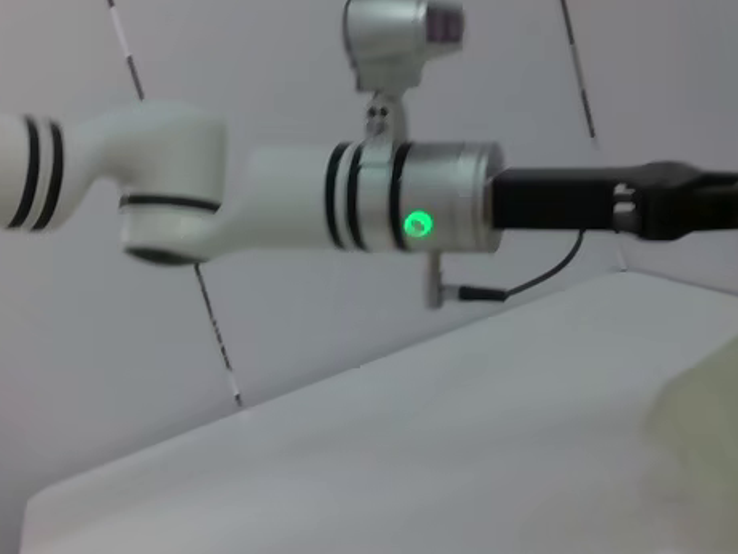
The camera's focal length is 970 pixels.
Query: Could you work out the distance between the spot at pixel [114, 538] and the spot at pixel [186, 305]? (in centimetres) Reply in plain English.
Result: My estimate is 23.4 centimetres.
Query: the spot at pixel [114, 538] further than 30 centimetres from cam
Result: yes
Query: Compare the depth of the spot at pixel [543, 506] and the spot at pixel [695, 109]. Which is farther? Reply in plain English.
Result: I think the spot at pixel [695, 109].
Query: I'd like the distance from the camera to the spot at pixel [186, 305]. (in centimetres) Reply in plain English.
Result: It's roughly 85.9 centimetres from the lens.
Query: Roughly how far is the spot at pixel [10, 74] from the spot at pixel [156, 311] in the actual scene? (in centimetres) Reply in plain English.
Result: 23.0 centimetres
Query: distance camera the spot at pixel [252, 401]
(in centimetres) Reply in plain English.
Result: I'd say 89.5 centimetres.
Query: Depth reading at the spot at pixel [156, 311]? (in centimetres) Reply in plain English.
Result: Around 85.3 centimetres.
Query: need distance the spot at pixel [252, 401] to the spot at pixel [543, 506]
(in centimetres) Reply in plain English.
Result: Somewhere around 39.4 centimetres.
